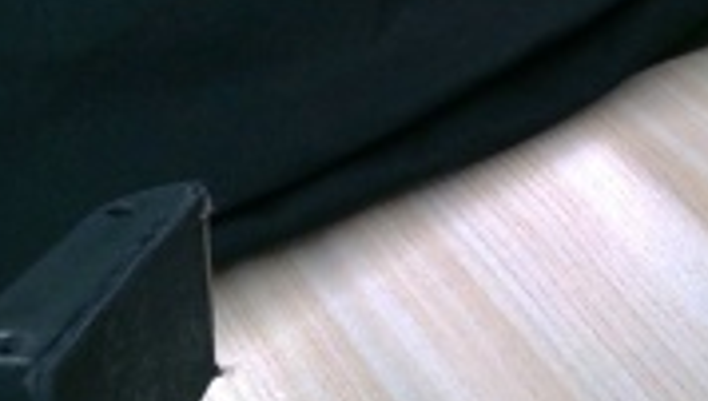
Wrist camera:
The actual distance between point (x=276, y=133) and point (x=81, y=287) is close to 10 centimeters.
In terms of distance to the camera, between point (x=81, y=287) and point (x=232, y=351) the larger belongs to point (x=232, y=351).
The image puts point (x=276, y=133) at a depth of 18 centimeters.
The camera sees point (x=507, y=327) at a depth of 17 centimeters.
